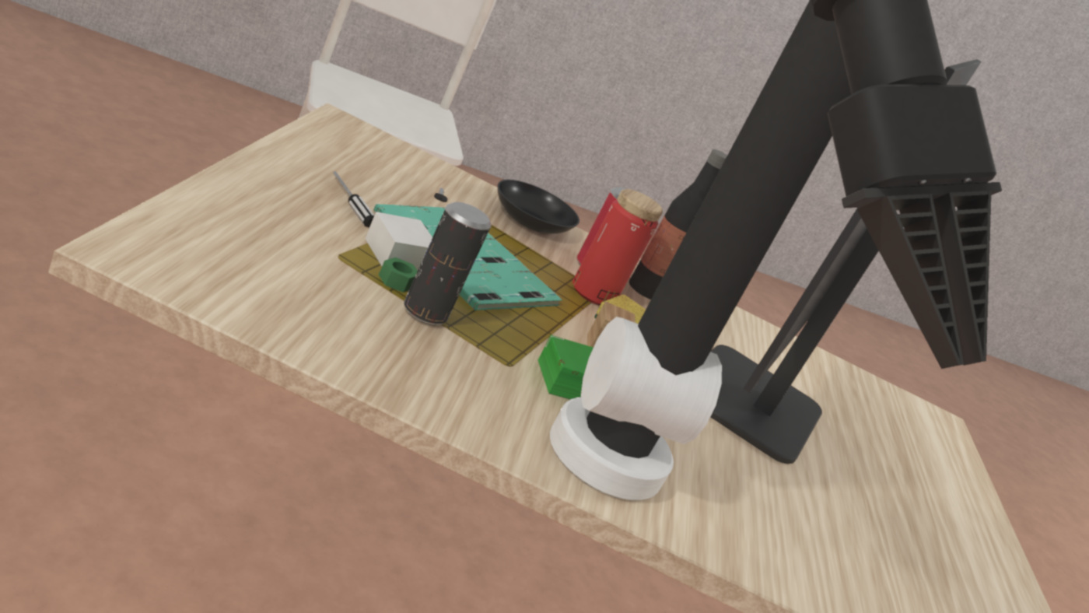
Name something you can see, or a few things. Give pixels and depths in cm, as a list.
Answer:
- screwdriver (357, 204): 129.4 cm
- block (398, 238): 119.9 cm

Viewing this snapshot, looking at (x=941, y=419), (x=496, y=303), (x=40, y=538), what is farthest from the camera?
(x=40, y=538)

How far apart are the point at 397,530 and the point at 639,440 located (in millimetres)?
1217

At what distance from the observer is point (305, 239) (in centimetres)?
118.4

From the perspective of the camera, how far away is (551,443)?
1.029 meters

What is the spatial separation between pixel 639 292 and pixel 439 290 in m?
0.458

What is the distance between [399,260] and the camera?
1191mm

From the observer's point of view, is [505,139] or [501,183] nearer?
[501,183]

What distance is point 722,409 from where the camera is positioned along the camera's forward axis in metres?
1.257

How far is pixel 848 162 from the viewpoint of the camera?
1.903 feet

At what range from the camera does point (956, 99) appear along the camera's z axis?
585 mm

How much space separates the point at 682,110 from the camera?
4.212 metres

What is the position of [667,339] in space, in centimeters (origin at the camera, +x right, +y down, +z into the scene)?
(11.6, 3.1, 96.1)

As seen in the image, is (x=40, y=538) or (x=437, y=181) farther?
(x=40, y=538)

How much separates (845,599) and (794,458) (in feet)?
0.757

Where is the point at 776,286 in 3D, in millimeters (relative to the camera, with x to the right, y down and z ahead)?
(1049, -90, 4604)

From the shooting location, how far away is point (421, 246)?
3.963ft

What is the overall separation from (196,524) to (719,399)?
108.8 centimetres
